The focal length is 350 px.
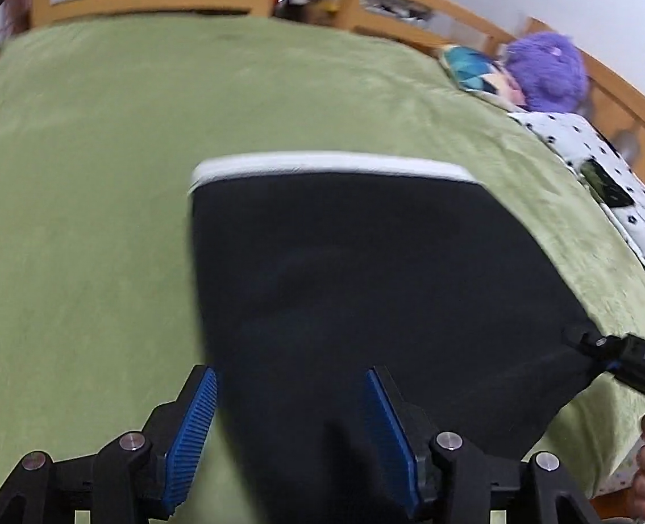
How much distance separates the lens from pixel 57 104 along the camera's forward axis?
1.244 ft

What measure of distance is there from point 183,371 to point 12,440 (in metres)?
0.128

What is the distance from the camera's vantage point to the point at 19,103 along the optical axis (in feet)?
1.199

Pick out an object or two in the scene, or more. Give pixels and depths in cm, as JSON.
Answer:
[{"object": "purple plush", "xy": [546, 72], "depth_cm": 95.2}, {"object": "green bed", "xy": [40, 231], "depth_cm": 23.6}]

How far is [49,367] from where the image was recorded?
17.0 centimetres

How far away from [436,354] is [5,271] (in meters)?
0.329

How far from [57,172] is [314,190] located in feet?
0.924

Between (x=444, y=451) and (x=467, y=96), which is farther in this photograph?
(x=467, y=96)

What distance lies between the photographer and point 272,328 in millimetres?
184

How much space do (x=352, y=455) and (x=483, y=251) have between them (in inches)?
7.92

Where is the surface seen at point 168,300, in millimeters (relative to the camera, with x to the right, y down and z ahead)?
(-109, 27, 233)

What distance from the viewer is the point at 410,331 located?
20.5cm

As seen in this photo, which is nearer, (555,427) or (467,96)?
(555,427)

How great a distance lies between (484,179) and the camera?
515 mm

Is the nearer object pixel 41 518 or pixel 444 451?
pixel 41 518

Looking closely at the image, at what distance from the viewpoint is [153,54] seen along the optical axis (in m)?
0.545

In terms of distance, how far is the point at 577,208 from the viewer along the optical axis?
610 mm

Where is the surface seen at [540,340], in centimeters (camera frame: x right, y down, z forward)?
(16.6, 5.6, 22.4)
